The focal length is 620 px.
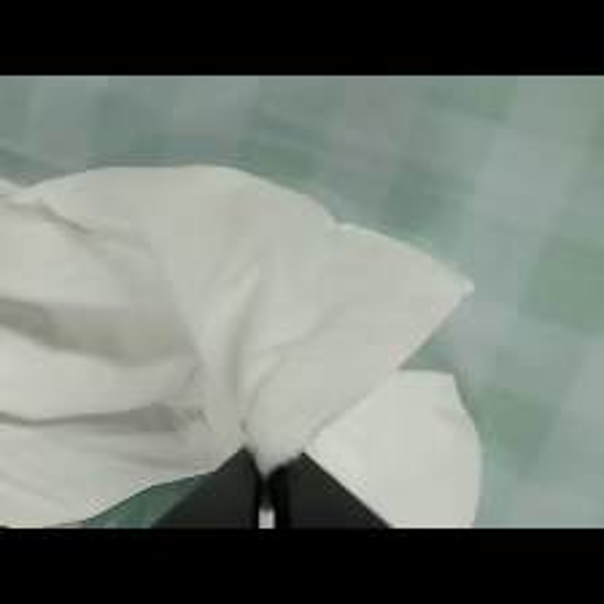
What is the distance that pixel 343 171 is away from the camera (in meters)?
0.31

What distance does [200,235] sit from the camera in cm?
31.5

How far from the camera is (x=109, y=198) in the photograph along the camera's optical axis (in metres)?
0.32

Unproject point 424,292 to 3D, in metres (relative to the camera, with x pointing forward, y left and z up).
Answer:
(0.315, -0.083, 0.022)

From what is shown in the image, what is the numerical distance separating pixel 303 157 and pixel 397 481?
0.572ft

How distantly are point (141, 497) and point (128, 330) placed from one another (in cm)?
9.7

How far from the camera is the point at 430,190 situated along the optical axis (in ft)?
1.00

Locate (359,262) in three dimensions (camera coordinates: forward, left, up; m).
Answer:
(0.316, -0.050, 0.037)

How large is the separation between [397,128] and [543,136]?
0.07 metres

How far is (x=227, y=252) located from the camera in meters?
0.32

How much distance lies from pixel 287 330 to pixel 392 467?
91 mm

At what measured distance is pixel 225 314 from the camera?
31.3 centimetres

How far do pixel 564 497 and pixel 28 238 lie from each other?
316 mm

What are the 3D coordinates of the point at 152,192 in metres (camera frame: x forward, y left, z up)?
(0.318, 0.057, 0.074)

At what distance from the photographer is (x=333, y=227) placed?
12.52 inches

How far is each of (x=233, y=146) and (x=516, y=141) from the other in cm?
13.8

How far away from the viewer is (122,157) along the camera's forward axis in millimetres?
334

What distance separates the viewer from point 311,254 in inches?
12.38
